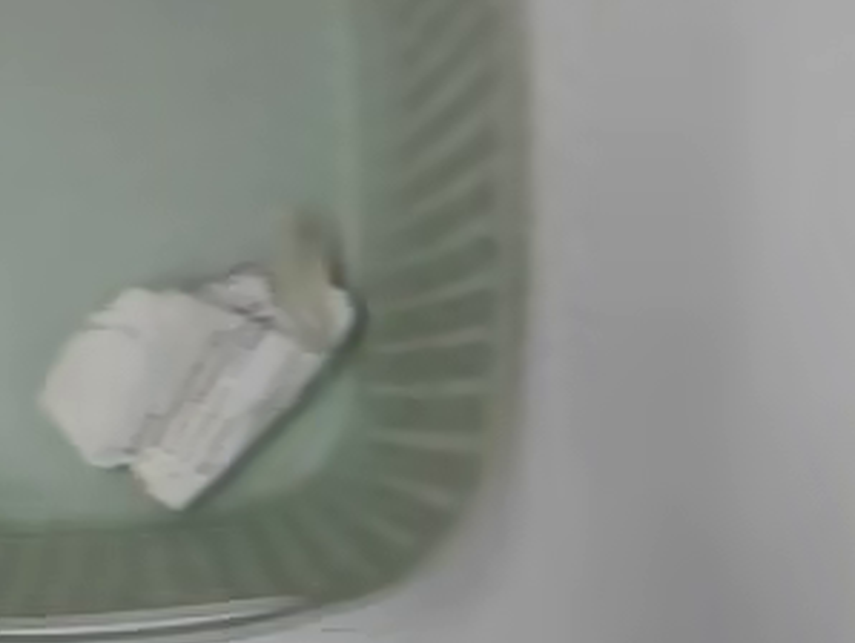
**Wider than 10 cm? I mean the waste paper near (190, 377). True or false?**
False

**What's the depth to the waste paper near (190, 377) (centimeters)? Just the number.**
34.0

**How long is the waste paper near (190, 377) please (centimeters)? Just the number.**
7.9

